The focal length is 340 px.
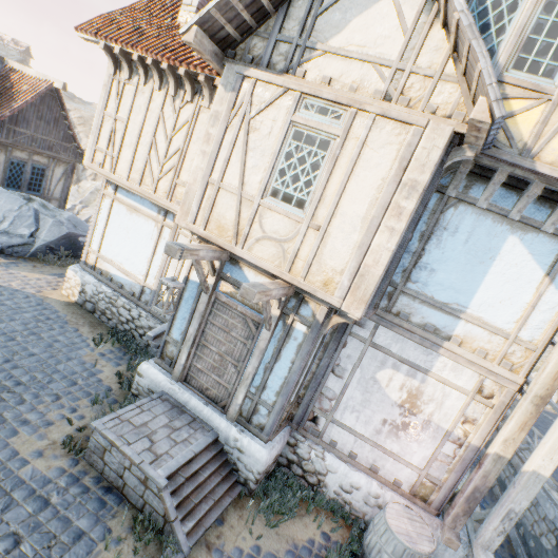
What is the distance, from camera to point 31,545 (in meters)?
4.30

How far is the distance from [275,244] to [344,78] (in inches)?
112

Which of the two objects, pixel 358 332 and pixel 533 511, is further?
pixel 533 511

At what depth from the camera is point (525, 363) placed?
550 centimetres

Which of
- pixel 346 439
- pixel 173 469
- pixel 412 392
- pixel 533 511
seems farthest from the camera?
pixel 533 511

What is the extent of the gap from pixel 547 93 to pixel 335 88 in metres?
2.99

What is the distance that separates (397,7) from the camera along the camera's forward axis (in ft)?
16.7

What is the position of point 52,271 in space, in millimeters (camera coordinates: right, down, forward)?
(-7779, -227, 11838)

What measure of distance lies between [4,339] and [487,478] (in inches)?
404

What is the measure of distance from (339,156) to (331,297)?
7.30ft

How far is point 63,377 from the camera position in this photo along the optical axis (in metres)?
7.33

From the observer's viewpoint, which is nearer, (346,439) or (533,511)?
(346,439)

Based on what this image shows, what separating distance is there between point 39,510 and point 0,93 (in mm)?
16326

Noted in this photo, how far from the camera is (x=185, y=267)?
8916mm

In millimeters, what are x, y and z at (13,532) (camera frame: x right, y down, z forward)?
(-3456, 3304, 4370)

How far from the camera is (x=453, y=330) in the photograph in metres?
5.86

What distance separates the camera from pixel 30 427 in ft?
19.3

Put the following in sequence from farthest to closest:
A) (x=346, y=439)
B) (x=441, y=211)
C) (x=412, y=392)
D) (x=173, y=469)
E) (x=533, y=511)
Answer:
(x=533, y=511) > (x=346, y=439) > (x=412, y=392) > (x=441, y=211) > (x=173, y=469)

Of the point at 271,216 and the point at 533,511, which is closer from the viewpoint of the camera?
the point at 271,216

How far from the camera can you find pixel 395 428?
249 inches

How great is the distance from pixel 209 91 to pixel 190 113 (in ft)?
2.42

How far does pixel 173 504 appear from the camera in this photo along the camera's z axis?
16.3 ft

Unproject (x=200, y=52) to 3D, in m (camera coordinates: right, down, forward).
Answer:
(-1.32, -3.86, 5.95)
